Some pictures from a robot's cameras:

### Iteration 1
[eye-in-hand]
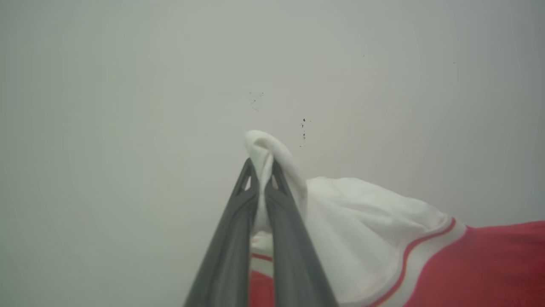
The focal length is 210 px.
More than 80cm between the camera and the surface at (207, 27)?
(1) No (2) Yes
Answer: (1)
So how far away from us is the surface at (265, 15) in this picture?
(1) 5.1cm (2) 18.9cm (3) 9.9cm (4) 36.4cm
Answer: (4)
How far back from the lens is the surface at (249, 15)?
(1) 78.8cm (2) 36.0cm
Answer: (2)

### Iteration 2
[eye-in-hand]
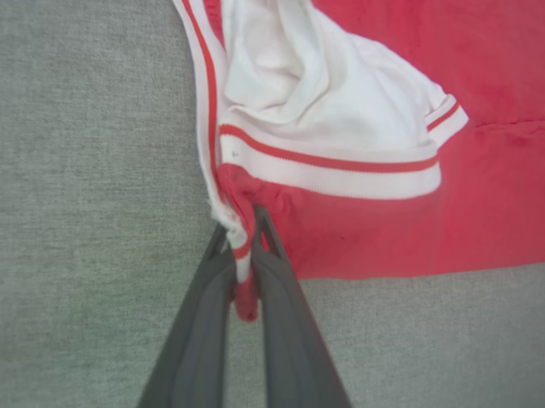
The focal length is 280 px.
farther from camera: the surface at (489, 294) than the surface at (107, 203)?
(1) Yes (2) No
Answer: (1)
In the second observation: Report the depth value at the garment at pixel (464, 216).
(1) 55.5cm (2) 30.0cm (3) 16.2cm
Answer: (3)
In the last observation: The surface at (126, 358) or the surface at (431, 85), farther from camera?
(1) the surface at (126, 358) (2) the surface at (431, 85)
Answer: (2)
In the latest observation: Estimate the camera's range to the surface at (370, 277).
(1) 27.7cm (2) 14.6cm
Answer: (2)
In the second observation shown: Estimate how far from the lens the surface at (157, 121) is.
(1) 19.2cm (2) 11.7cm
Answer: (2)
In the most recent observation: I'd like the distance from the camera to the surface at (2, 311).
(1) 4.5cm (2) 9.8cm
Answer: (2)
